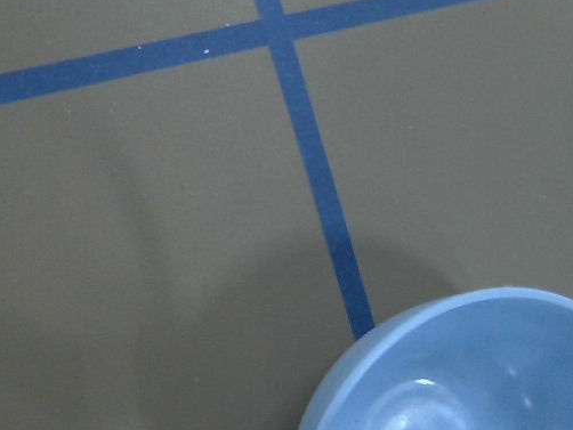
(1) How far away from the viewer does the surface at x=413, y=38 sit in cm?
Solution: Approximately 22 cm.
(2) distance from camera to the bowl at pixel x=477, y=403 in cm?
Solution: Approximately 20 cm.
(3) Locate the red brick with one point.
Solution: I'd need a view that shows the red brick, and this one doesn't.
